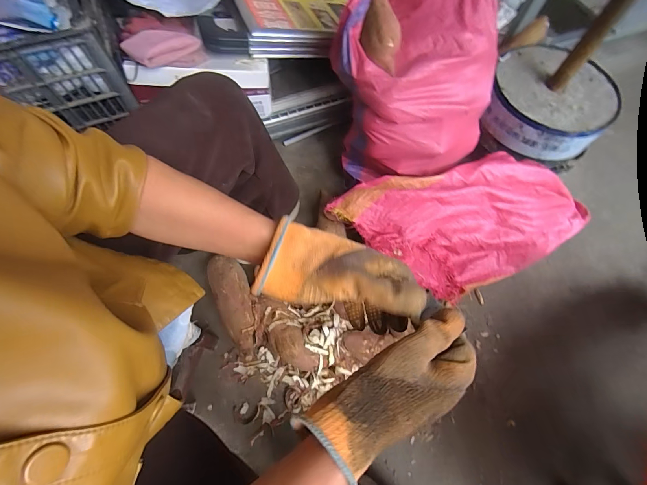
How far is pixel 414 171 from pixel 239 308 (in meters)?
0.55

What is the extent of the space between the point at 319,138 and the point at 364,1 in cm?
48.3

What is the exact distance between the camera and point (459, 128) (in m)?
0.68

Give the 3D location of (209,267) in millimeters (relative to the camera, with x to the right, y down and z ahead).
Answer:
(-284, 61, 776)

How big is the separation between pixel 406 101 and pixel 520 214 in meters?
0.42

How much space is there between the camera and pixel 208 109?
1.332 ft

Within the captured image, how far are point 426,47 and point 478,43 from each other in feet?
0.32

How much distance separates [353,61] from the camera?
0.62 m

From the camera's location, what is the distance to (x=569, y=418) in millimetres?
708

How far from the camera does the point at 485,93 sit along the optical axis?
671 millimetres

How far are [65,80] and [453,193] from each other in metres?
0.87

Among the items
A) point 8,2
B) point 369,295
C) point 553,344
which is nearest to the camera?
point 369,295

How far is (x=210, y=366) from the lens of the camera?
2.456 feet

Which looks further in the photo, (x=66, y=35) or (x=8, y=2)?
(x=66, y=35)

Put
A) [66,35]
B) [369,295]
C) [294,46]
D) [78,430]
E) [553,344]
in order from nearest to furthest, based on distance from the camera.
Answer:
[78,430] < [369,295] < [66,35] < [294,46] < [553,344]

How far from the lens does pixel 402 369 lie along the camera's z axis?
0.884 ft

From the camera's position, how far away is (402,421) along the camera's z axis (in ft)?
0.85

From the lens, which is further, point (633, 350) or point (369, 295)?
point (633, 350)

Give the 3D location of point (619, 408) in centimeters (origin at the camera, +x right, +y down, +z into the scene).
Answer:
(66.3, 37.3, 70.2)

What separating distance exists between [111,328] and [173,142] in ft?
0.97

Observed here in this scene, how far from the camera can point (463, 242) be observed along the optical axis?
2.665ft

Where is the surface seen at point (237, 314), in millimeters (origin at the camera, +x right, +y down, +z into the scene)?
(-196, 165, 713)

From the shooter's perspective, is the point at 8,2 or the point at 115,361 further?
the point at 8,2
